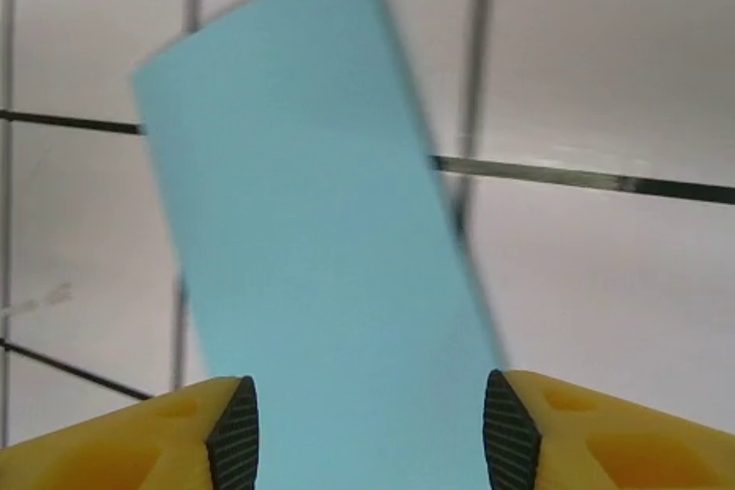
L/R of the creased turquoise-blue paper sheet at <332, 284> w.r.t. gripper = left
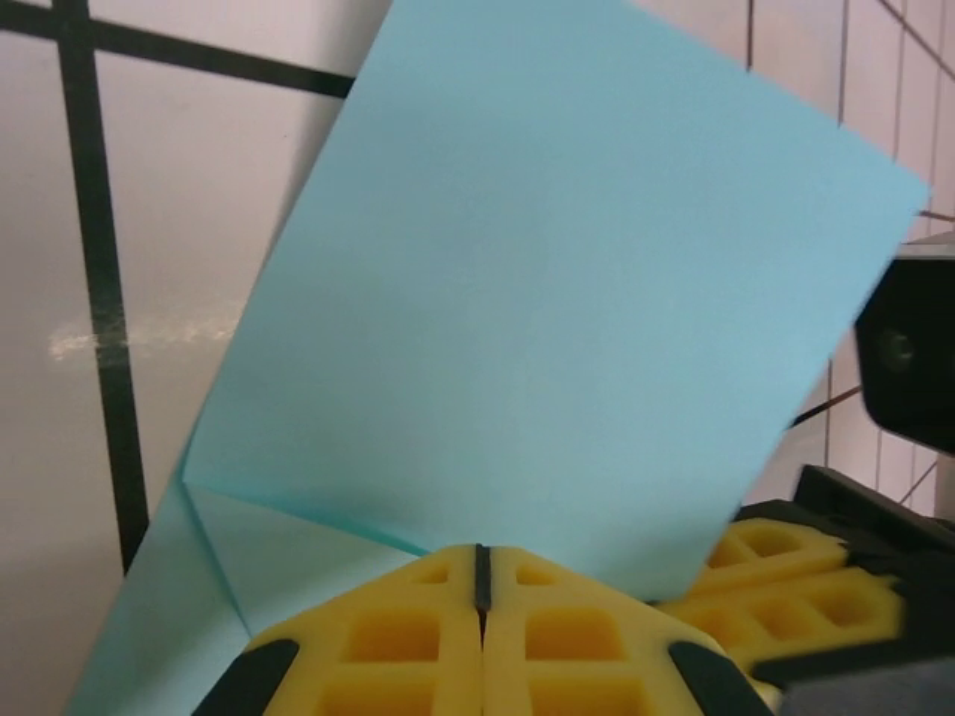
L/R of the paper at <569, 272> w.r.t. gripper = right
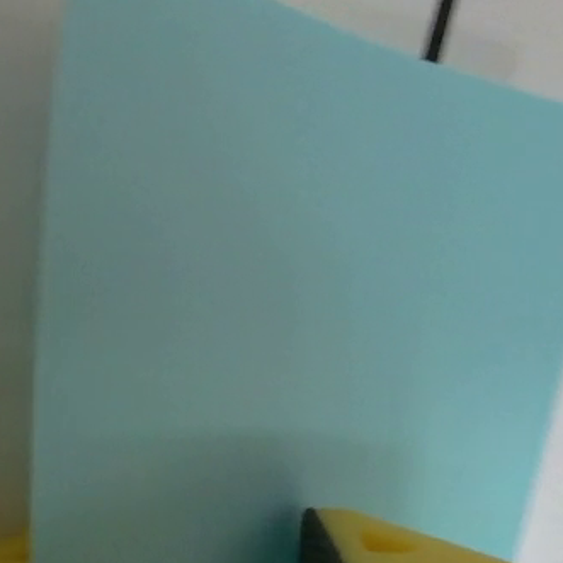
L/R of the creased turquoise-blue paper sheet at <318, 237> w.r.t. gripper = right
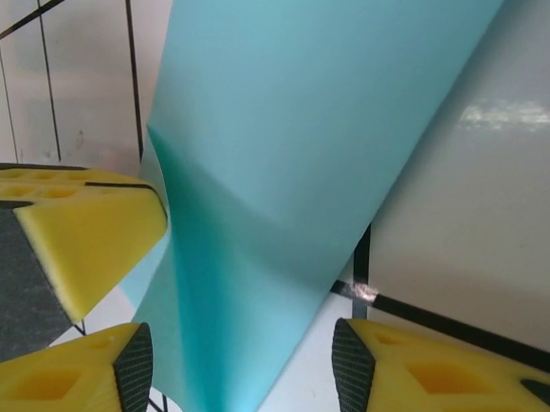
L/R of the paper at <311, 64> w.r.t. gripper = right
